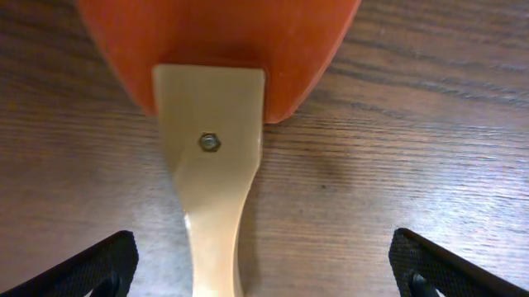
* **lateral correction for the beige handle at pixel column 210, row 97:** left
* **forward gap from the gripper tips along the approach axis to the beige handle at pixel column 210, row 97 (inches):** 0.4
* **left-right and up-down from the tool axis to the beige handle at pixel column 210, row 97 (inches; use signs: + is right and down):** [-0.6, -2.0]
